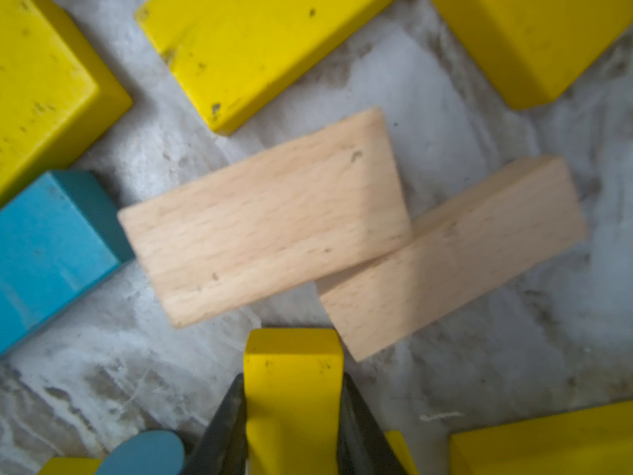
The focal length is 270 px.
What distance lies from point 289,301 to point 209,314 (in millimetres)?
36

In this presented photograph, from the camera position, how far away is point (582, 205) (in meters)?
0.095

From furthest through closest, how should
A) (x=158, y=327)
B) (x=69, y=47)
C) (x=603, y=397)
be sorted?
(x=603, y=397), (x=158, y=327), (x=69, y=47)

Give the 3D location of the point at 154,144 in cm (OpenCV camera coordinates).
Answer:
(-5.0, -2.6, 7.7)

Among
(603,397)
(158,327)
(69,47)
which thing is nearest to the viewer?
(69,47)

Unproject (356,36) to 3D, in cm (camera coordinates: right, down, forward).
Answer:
(1.1, -5.3, 7.6)

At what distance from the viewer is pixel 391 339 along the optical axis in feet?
0.272

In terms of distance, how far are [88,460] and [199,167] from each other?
119mm

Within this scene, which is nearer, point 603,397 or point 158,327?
point 158,327

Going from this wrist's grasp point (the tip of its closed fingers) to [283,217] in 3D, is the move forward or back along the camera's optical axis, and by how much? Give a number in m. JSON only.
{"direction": "back", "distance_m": 0.039}

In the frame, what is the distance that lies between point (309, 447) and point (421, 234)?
0.231ft

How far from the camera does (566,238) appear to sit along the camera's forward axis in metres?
0.081

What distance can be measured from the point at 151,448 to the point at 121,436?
18mm

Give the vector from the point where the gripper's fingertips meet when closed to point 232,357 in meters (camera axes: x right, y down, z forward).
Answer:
(-0.023, -0.009, 0.000)

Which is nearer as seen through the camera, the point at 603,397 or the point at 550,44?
the point at 550,44

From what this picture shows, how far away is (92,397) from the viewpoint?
0.094 metres

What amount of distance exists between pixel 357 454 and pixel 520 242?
0.069 metres

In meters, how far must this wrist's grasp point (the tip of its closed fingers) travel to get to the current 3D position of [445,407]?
0.060

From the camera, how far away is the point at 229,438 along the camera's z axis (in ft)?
0.215

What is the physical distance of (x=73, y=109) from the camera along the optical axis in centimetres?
6.1

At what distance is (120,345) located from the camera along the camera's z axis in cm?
9.0

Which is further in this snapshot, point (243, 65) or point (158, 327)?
point (158, 327)

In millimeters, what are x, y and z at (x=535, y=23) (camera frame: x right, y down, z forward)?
(51, -47, 68)

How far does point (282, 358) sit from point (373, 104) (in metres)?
0.075

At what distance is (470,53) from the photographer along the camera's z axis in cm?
7.8

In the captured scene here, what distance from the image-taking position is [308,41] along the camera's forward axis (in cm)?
6.3

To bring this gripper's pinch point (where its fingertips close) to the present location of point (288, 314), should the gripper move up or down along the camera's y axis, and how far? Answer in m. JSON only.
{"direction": "up", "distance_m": 0.025}
